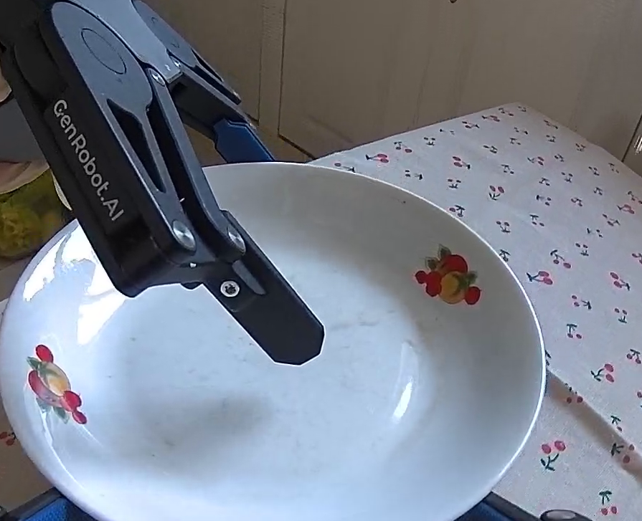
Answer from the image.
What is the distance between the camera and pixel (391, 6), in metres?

0.855

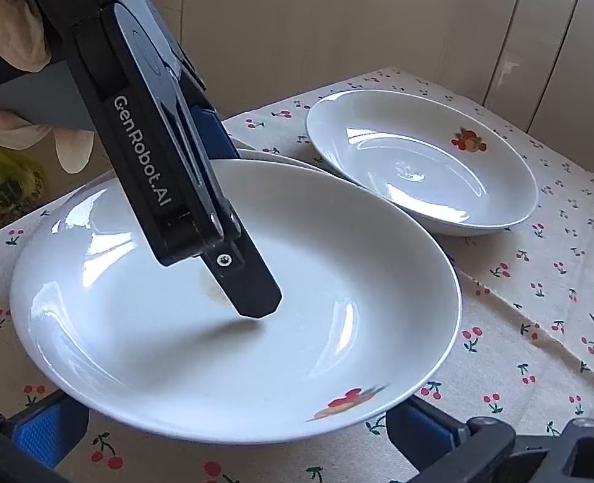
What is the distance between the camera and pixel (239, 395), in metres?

0.133

